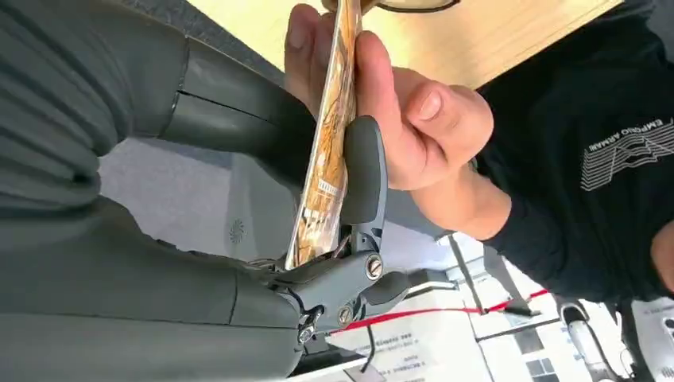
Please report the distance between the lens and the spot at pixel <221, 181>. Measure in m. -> 1.97 metres.
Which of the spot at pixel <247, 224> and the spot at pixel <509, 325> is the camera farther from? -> The spot at pixel <509, 325>.
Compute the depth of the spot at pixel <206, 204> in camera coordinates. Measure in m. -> 2.17 metres.
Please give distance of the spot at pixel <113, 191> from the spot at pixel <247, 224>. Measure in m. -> 1.04 metres.
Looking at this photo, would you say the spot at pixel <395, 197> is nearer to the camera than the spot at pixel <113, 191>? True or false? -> False.
